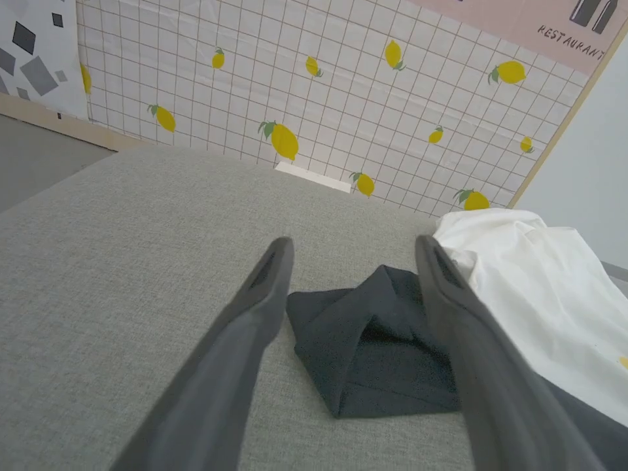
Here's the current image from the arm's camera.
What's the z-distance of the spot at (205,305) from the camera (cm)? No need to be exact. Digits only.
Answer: 23
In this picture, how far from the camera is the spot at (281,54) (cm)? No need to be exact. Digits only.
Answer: 79
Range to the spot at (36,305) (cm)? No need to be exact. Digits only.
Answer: 21
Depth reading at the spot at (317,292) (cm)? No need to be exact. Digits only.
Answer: 25
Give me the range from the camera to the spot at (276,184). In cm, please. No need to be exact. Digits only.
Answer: 39
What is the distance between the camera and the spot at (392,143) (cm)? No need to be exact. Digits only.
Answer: 87
